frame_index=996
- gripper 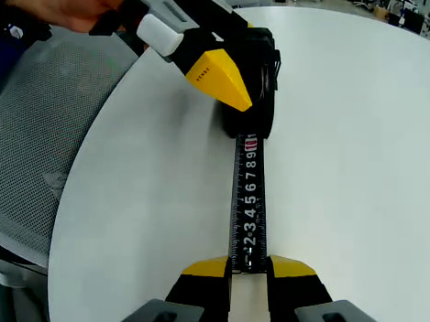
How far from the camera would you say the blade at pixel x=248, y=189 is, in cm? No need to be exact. 13 cm
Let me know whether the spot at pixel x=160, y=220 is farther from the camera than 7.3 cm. Yes
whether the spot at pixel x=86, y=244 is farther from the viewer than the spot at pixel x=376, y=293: Yes
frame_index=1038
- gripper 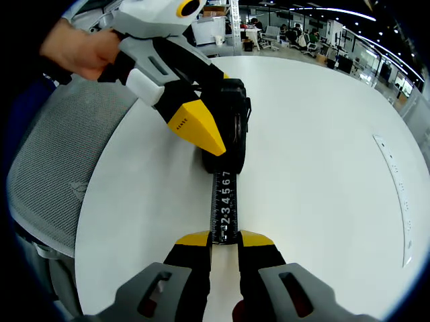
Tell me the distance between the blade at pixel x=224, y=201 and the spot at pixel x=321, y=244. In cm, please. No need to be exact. 12 cm
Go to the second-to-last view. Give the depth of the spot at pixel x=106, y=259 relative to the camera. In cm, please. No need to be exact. 15 cm
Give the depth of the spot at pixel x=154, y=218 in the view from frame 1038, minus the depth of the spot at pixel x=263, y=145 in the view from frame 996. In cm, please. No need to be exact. -3 cm
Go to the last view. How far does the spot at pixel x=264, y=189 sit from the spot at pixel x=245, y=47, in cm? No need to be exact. 456 cm
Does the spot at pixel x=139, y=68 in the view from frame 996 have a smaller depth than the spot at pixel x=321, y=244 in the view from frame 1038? No
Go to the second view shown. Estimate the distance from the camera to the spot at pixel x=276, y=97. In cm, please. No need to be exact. 24 cm
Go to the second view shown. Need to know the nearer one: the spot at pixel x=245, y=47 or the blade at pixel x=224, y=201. The blade at pixel x=224, y=201
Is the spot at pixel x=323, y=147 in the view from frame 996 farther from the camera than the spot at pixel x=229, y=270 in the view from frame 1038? Yes
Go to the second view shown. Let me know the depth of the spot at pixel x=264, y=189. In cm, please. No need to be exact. 15 cm
